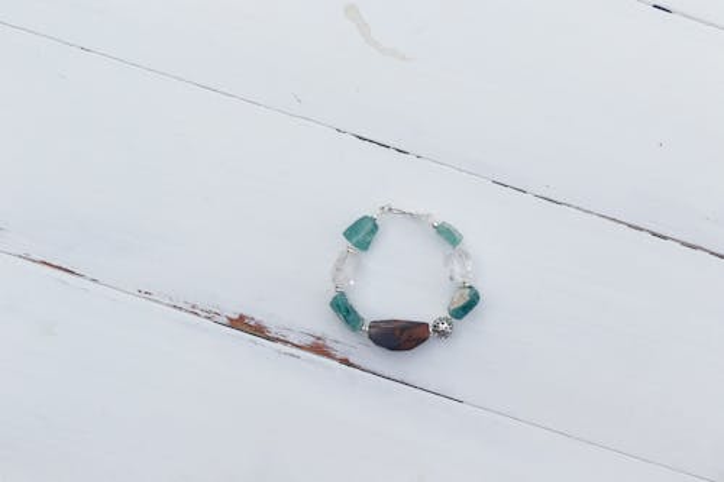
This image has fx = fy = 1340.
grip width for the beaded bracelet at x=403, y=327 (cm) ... 7.5
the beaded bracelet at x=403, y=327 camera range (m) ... 0.662
